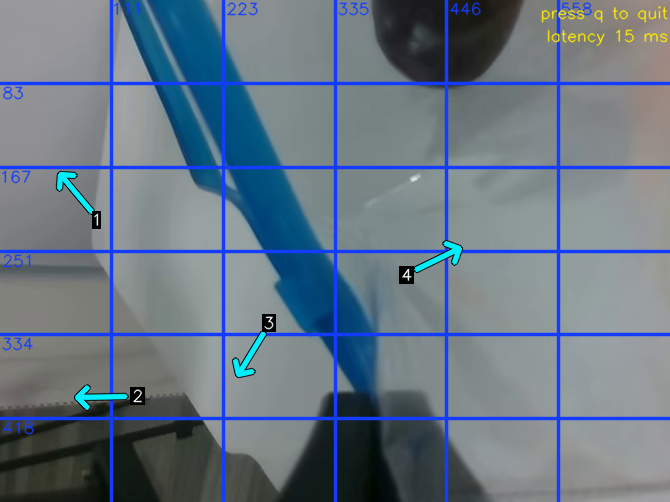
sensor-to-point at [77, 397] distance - 64.5 inches
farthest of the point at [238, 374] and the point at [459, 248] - the point at [238, 374]
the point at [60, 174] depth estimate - 35.4 inches
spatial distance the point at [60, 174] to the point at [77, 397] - 33.5 inches
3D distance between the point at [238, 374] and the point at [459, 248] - 10.2 inches
